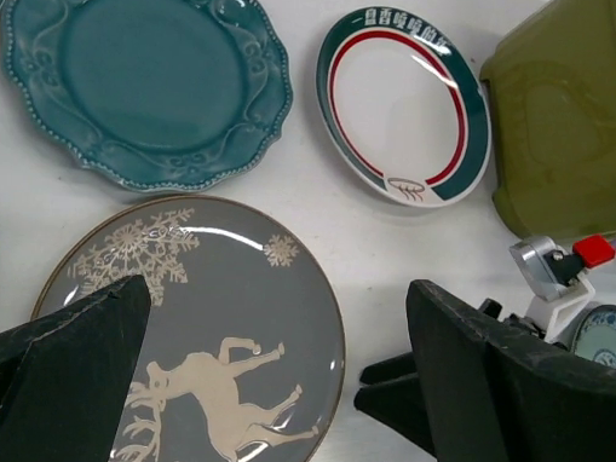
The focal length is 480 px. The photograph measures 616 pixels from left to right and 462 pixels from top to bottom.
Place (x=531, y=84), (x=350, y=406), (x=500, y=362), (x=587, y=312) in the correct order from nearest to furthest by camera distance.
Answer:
(x=500, y=362) < (x=350, y=406) < (x=531, y=84) < (x=587, y=312)

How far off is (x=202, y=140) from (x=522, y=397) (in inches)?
12.52

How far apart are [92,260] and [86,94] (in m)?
0.119

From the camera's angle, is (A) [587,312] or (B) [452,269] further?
(A) [587,312]

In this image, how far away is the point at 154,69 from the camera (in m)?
0.355

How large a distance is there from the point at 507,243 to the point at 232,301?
30.4cm

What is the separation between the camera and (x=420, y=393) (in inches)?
12.49

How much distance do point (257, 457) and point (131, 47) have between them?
1.015ft

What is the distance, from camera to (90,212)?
319 millimetres

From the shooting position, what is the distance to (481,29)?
0.552 meters

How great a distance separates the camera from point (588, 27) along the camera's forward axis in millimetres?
406

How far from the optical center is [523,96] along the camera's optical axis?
465mm

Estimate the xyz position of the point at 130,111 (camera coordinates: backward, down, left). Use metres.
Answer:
(-0.339, -0.086, 0.129)

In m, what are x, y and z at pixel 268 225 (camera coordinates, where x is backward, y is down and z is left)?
(-0.357, -0.004, 0.030)

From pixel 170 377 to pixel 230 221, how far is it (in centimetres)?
11.5

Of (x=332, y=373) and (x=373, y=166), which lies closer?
(x=332, y=373)

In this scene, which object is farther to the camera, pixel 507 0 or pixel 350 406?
pixel 507 0

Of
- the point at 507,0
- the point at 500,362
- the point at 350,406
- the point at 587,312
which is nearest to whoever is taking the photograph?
the point at 500,362

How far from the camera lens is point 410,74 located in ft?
1.560

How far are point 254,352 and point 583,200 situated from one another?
301 millimetres

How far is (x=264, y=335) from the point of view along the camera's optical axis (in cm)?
35.0

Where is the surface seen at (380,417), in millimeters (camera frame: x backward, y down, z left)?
(-324, 128, -49)

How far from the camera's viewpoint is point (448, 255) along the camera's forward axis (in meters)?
0.455
